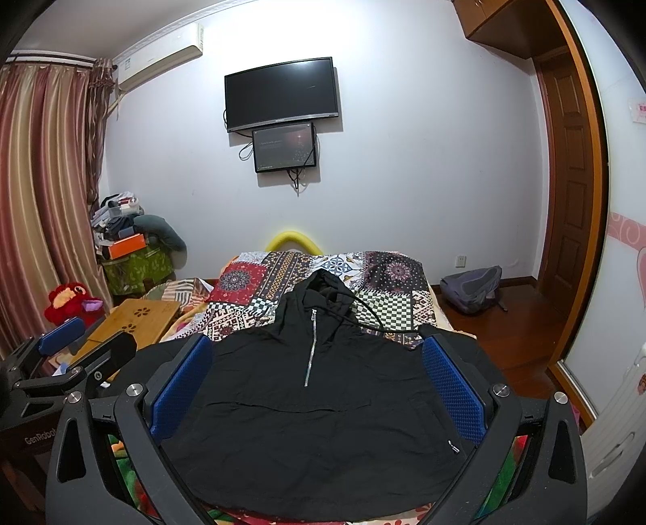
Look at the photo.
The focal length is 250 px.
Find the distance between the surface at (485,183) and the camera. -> Somewhere near 140.6 cm.
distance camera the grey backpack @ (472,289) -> About 136.9 cm.
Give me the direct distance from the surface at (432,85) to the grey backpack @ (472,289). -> Approximately 139.3 cm.
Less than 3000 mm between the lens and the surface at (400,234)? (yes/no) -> yes
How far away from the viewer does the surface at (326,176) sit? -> It's roughly 151.7 cm from the lens.
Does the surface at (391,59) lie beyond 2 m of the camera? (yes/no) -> no
